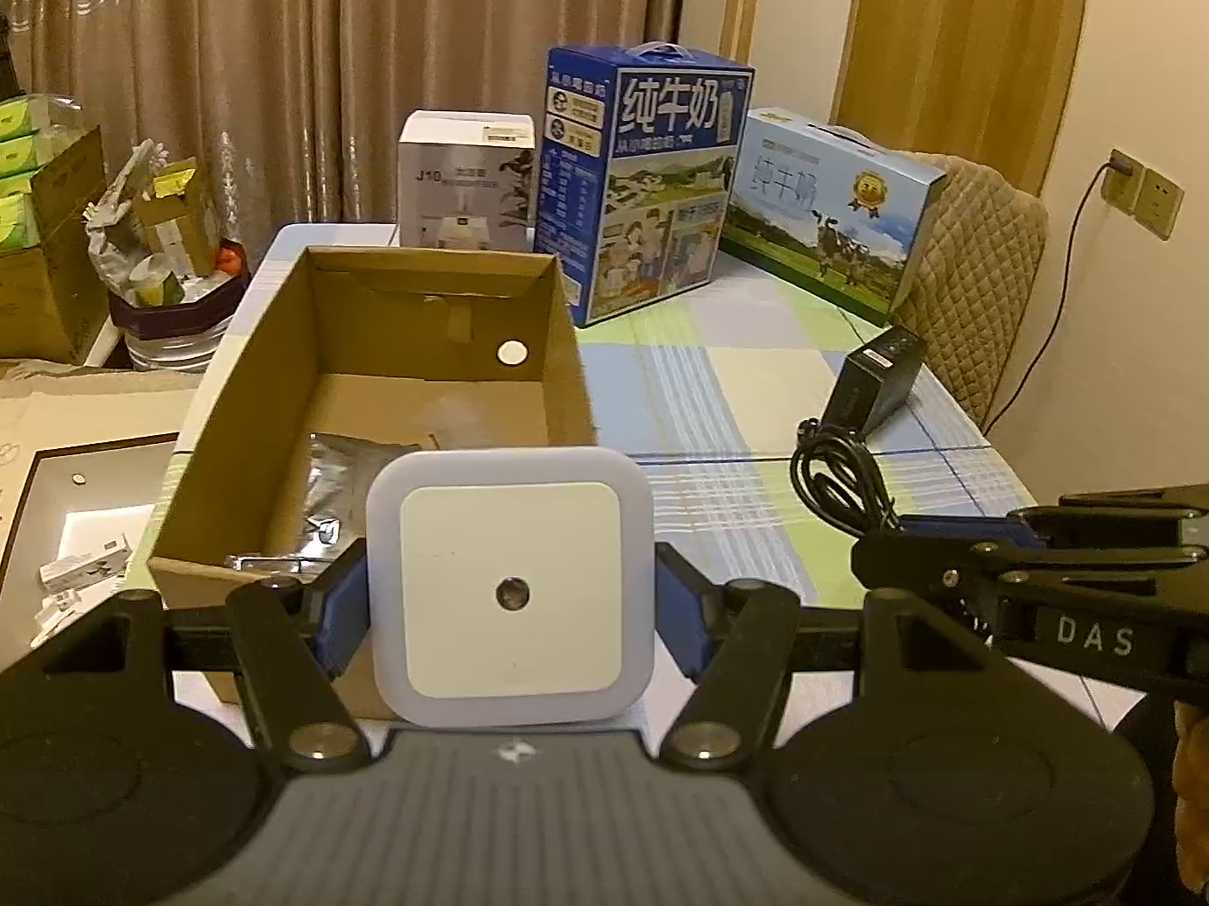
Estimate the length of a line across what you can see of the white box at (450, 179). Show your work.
True span: about 13.3 cm
Endpoints: (399, 177), (531, 183)
Span in the image = sqrt((531 - 399)^2 + (183 - 177)^2) = 132 px
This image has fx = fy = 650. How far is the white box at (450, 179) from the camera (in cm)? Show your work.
Depth = focal length * true span / span in the image = 650 * 13.3 / 132 = 65.5 cm
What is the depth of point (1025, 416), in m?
0.95
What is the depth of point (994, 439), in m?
1.04
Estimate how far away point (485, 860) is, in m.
0.04
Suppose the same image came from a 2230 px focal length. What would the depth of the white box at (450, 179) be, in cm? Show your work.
Depth = focal length * true span / span in the image = 2230 * 13.3 / 132 = 224.7 cm
